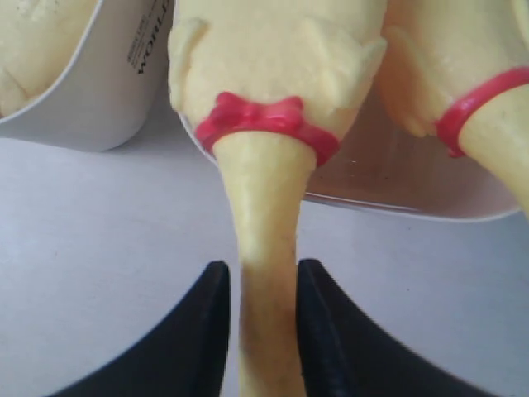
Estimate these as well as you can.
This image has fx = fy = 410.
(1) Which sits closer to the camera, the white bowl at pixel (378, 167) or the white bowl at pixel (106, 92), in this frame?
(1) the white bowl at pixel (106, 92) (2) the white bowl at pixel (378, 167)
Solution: 1
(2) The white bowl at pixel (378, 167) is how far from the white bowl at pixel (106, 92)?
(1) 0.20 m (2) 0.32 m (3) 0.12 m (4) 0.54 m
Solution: 1
